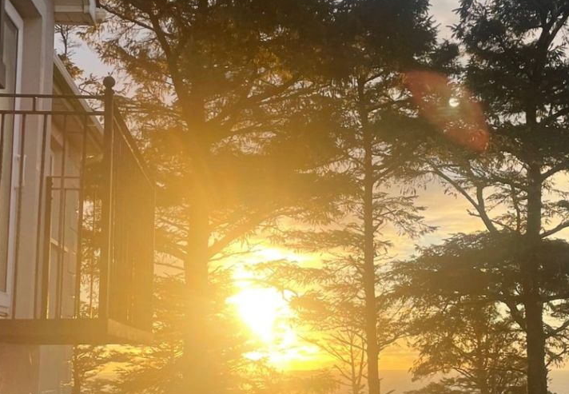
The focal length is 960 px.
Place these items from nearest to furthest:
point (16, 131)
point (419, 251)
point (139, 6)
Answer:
point (16, 131) < point (139, 6) < point (419, 251)

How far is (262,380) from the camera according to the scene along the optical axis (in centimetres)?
2048

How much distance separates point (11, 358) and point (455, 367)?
16.2 meters

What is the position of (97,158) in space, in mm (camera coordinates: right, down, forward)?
(-2475, -507, 12990)

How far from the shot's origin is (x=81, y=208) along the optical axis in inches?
345

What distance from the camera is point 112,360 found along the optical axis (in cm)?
2195

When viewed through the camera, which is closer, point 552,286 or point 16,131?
point 16,131

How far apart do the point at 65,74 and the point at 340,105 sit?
25.1 feet

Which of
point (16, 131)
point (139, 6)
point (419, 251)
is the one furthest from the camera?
point (419, 251)

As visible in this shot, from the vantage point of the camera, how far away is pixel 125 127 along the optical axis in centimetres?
677

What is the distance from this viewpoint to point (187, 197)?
17068 mm

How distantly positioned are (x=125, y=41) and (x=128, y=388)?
7.70m

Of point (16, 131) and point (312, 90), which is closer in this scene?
point (16, 131)

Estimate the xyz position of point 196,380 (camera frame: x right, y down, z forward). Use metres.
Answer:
(-1.49, 3.10, 16.42)

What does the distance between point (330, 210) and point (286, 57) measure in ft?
12.9

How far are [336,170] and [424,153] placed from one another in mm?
1849

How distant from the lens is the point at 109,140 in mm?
5541

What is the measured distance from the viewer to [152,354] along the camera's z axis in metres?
20.8

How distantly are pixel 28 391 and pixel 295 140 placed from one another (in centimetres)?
960

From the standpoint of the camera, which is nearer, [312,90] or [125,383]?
[312,90]

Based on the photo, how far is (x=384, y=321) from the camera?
1821 cm

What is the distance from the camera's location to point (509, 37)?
18.3m

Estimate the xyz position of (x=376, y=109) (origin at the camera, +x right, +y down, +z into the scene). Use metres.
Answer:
(1.70, -1.61, 17.77)
